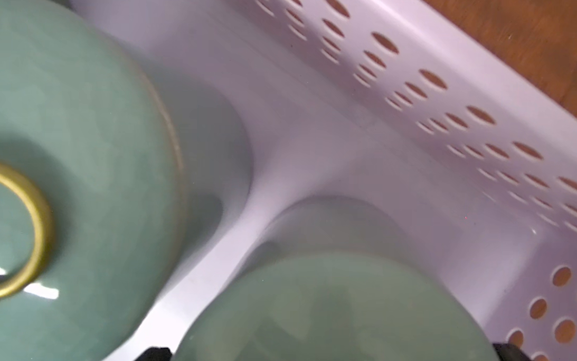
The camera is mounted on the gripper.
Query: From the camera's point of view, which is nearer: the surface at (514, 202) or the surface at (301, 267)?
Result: The surface at (301, 267)
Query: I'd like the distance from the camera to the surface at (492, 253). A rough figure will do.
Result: About 0.15 m
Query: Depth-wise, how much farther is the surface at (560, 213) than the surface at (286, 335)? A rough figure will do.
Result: About 0.03 m
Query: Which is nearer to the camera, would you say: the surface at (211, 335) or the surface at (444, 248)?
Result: The surface at (211, 335)
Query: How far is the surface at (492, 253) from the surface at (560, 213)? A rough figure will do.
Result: About 0.05 m
